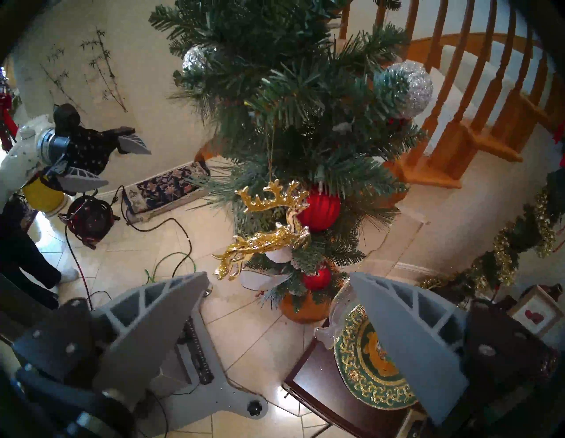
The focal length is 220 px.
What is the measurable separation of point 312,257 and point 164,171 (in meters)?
1.73

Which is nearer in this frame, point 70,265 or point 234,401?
point 234,401

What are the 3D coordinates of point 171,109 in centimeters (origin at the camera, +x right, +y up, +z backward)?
(-72.8, 73.4, -137.2)

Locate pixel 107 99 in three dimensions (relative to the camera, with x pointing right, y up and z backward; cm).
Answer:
(-104.0, 71.6, -110.9)

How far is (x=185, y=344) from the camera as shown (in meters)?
0.92

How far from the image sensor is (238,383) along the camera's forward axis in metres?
0.92

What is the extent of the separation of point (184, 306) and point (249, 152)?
190 millimetres

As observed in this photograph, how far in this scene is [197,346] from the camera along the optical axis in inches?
35.93

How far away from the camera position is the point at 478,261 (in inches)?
31.51

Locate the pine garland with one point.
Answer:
(293, 101)

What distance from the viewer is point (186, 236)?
144.4 cm

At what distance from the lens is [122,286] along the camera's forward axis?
1195mm

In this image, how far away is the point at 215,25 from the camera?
8.50 inches

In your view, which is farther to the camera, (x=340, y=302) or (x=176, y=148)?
(x=176, y=148)

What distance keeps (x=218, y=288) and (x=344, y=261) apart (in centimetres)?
93.2

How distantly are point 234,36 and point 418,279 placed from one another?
141.7 cm

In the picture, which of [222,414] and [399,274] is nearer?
[222,414]

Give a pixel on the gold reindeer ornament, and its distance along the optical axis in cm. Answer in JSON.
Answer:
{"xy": [266, 240], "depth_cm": 25.5}

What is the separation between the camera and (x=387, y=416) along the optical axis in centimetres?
34.4

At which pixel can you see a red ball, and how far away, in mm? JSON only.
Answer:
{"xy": [320, 207], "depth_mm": 270}
